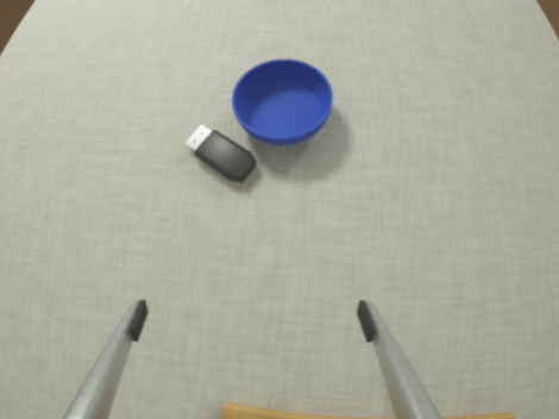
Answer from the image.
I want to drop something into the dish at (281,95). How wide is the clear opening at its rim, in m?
0.051 m

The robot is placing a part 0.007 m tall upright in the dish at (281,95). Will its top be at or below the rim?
Yes

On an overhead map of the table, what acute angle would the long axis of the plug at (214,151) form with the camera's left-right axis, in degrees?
37 deg

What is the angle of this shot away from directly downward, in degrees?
18 deg

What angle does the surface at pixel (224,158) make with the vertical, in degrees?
90 deg

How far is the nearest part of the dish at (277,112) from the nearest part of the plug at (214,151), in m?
0.007 m

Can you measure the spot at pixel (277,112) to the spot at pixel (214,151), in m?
0.043 m

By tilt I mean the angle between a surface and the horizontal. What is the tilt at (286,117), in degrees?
0 deg

